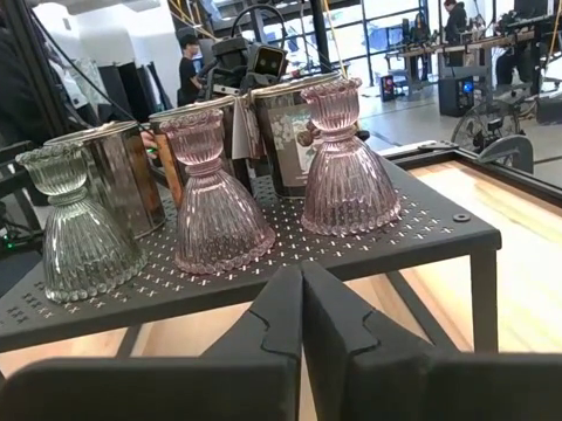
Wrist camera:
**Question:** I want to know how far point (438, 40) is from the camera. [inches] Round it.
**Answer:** 188 in

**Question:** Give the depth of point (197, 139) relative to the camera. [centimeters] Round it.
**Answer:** 22 cm

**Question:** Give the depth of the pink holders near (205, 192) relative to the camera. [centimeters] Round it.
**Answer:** 24 cm

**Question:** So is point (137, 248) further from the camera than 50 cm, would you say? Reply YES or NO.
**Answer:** NO

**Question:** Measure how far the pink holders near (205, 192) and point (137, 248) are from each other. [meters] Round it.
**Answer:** 0.08 m

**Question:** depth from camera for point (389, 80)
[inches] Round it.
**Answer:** 209 in

